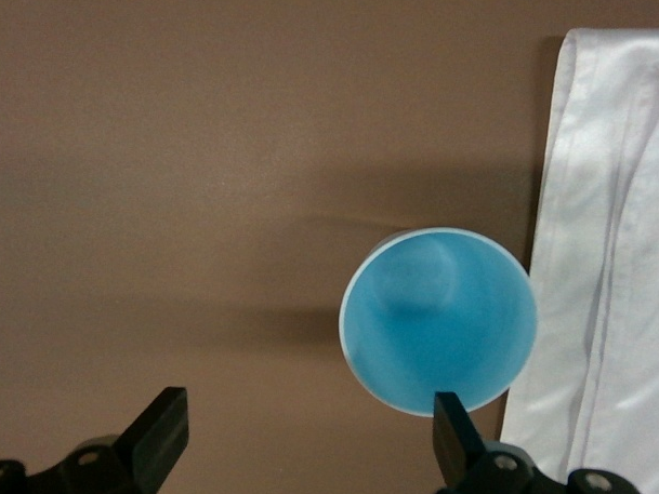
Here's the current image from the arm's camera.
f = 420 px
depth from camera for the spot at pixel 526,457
10.6 cm, roughly.

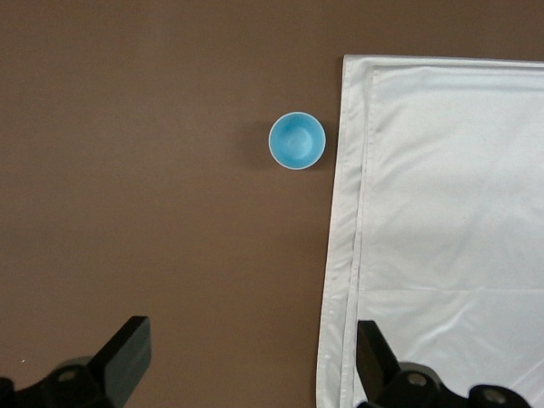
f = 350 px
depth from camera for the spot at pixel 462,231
55.9 cm, roughly.

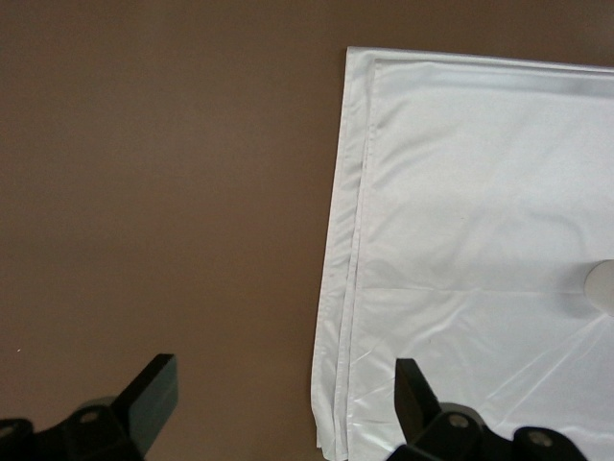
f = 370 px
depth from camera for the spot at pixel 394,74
55.4 cm, roughly.

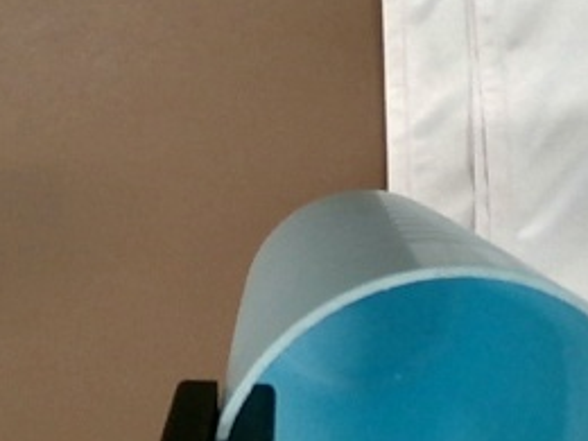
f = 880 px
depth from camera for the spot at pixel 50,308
44.2 cm, roughly.

